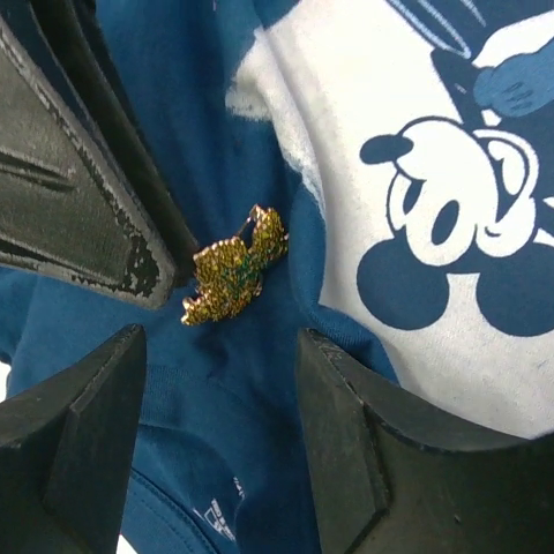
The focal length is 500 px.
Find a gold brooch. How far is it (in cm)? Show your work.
Location: (231, 262)
Edge pixels: (181, 319), (281, 220)
Apparent size = sqrt((281 - 181)^2 + (319 - 220)^2) = 141 px
Physical size: about 4.9 cm
Depth = focal length * physical size / apparent size = 500 * 4.9 / 141 = 17.4 cm
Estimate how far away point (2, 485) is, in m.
0.055
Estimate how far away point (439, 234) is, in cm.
14.9
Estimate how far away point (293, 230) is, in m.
0.165
